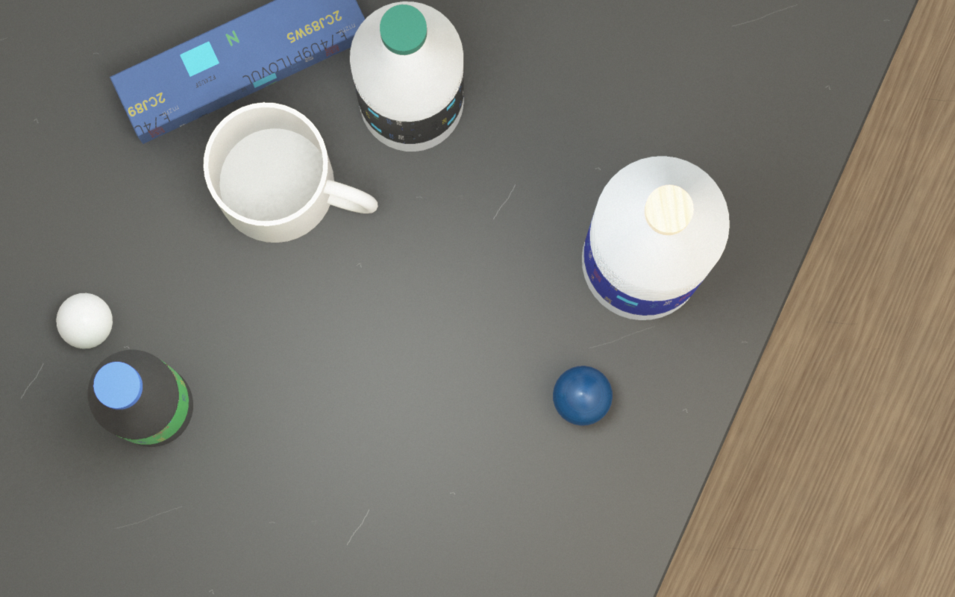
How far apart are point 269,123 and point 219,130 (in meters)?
0.083

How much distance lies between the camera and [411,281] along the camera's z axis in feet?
7.625

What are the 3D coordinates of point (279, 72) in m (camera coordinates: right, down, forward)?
(-0.142, -0.162, 2.303)

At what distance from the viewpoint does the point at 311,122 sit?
2225 mm

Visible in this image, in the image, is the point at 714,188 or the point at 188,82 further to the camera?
the point at 188,82

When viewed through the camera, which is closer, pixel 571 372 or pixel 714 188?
pixel 714 188

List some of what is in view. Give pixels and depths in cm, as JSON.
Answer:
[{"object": "box", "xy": [233, 62], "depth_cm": 229.7}, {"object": "bottle", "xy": [654, 237], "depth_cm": 204.2}]

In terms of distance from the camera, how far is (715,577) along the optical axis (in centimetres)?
320.8

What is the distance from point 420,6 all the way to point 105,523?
0.453 metres

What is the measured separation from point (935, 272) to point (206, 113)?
3.689 feet

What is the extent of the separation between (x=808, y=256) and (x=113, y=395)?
1.290 meters

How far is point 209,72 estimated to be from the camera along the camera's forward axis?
2296mm

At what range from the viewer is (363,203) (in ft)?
7.364

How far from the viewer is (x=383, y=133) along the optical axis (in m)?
2.275

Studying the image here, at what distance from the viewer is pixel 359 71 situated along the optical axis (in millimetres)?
2138

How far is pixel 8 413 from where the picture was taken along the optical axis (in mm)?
2315

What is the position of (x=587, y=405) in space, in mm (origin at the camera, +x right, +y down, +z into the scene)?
(78, 76, 2275)
